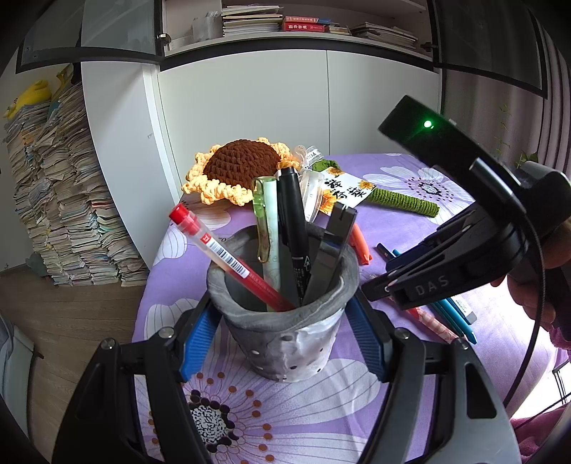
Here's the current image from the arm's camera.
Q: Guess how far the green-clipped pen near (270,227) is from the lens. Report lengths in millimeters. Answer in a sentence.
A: In camera coordinates, the green-clipped pen near (270,227) has a depth of 108 mm.
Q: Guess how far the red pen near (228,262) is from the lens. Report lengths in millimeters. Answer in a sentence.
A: In camera coordinates, the red pen near (228,262) has a depth of 97 mm.
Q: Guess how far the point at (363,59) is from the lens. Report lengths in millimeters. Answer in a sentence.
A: In camera coordinates, the point at (363,59) has a depth of 520 mm.
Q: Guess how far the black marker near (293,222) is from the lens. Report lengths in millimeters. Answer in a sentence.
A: In camera coordinates, the black marker near (293,222) has a depth of 110 mm.
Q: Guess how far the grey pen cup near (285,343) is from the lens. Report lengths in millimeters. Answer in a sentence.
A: In camera coordinates, the grey pen cup near (285,343) has a depth of 84 mm.
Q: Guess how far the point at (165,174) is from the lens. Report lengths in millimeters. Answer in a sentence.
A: In camera coordinates, the point at (165,174) has a depth of 577 mm.
